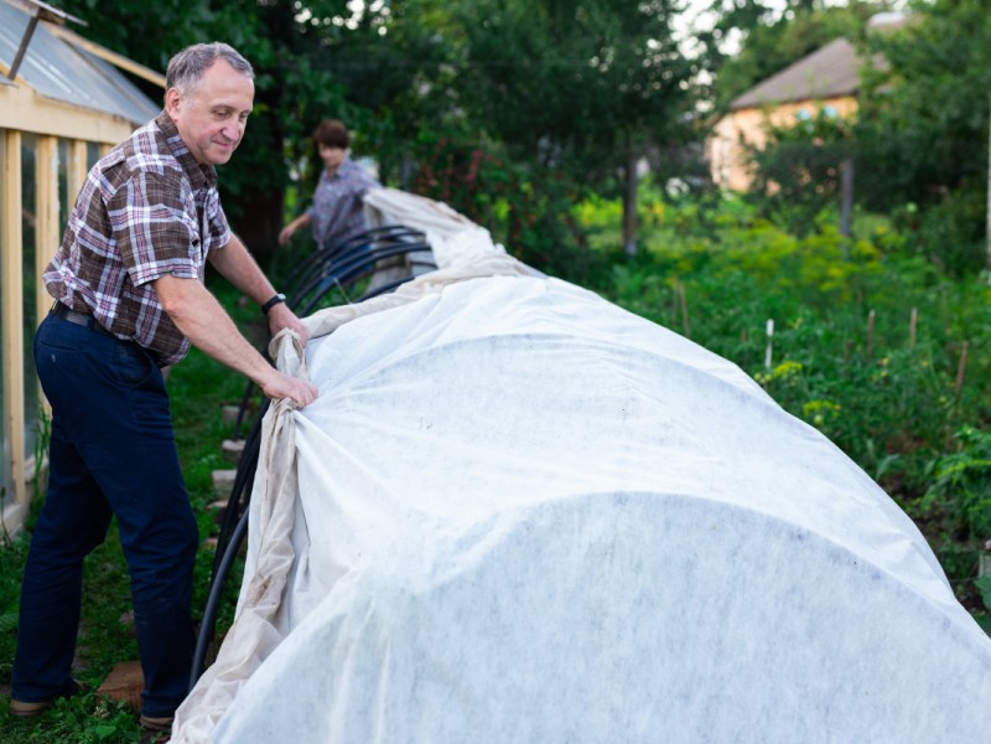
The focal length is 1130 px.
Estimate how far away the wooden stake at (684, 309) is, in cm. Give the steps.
Opposite edges: (679, 282), (688, 337)
Actual span ≈ 33.8 cm
Span in the image = √((688 - 679)² + (337 - 282)²) = 56 px
Depth = focal length × actual span / span in the image = 1130 × 33.8 / 56 = 682.0 cm
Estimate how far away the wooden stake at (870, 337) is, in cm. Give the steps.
Opposite edges: (872, 309), (868, 359)
Actual span ≈ 27.4 cm
Span in the image = √((872 - 868)² + (359 - 309)²) = 50 px
Depth = focal length × actual span / span in the image = 1130 × 27.4 / 50 = 619.2 cm
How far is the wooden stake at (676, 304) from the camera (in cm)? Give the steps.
Opposite edges: (675, 278), (675, 325)
Actual span ≈ 32.9 cm
Span in the image = 325 - 278 = 47 px
Depth = focal length × actual span / span in the image = 1130 × 32.9 / 47 = 791.0 cm
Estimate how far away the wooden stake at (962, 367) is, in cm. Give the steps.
Opposite edges: (966, 340), (957, 394)
Actual span ≈ 27.5 cm
Span in the image = √((966 - 957)² + (394 - 340)²) = 55 px
Depth = focal length × actual span / span in the image = 1130 × 27.5 / 55 = 565.0 cm
